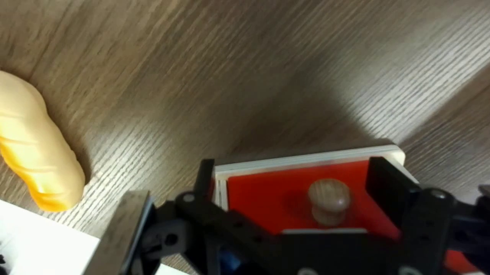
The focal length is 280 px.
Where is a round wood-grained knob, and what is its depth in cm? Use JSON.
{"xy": [329, 196], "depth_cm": 15.6}
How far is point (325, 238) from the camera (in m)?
0.093
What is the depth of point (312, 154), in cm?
19.8
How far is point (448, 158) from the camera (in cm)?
21.6
